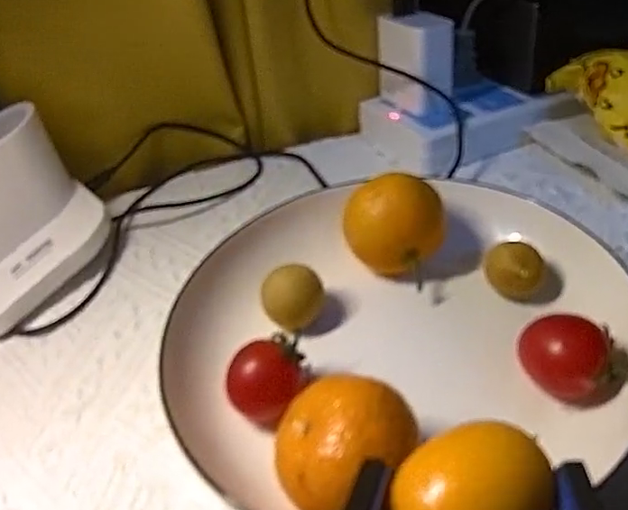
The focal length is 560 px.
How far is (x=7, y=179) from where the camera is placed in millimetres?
270

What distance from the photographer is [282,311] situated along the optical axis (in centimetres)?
21.2

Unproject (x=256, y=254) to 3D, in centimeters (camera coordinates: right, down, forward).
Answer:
(-2.5, -0.1, 23.8)

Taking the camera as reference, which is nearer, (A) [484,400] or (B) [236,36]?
(A) [484,400]

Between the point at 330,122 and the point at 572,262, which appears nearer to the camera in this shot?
the point at 572,262

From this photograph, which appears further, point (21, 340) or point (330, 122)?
point (330, 122)

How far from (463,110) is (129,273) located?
214mm

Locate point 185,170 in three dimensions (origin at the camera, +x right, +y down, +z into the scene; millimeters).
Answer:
(-86, -56, 357)

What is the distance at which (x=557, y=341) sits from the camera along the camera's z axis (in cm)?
16.8

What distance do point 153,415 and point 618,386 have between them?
6.86 inches

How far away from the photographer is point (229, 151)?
14.38 inches

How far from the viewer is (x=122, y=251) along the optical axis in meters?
0.297

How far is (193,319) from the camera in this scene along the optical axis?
209 millimetres

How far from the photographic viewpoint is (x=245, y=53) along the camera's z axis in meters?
0.327

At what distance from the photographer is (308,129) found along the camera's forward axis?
1.196 feet

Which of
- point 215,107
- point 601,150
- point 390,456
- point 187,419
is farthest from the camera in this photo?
point 215,107

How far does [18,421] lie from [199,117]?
0.215 metres

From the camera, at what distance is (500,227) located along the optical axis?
0.241 meters

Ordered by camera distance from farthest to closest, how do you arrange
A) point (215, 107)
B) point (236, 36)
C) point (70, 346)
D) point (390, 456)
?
point (215, 107) > point (236, 36) > point (70, 346) > point (390, 456)

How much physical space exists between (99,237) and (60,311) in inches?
1.71

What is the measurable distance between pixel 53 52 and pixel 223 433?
24.0cm

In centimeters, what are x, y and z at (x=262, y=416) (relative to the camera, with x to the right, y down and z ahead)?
(-1.9, 5.2, 17.8)

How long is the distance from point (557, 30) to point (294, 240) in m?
0.216
